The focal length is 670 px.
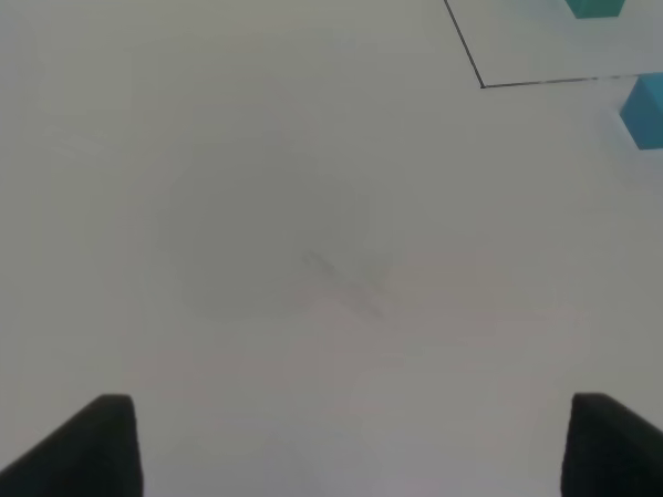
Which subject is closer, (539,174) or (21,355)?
(21,355)

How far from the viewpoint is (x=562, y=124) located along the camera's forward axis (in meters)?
0.516

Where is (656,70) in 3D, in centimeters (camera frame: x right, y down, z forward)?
(27.4, -15.0, 56.7)

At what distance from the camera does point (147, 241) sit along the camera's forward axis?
41.6 cm

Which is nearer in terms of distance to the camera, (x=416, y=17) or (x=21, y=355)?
(x=21, y=355)

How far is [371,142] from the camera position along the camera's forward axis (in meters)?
0.485

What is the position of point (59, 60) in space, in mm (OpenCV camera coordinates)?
(-200, -138, 502)

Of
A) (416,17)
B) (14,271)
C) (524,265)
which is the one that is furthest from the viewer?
(416,17)

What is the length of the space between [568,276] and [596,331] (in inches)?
1.61

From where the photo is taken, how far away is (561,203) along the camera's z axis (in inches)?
18.43

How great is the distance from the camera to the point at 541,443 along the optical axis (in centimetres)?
36.1

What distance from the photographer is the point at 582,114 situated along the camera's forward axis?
0.525 meters

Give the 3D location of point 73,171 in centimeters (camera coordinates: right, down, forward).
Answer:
(-16.8, -5.0, 44.3)

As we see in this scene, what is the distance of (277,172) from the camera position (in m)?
0.460

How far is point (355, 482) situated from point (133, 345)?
0.465ft

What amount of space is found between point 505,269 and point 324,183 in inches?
5.22

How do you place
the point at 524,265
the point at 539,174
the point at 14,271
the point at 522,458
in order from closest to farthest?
1. the point at 522,458
2. the point at 14,271
3. the point at 524,265
4. the point at 539,174

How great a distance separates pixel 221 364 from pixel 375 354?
0.285 ft

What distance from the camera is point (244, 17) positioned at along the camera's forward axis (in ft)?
1.817

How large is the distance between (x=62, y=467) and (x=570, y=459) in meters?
0.084

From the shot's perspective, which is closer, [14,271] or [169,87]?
[14,271]

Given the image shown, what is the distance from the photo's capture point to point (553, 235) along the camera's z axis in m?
0.450

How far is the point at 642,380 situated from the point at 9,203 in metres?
0.395
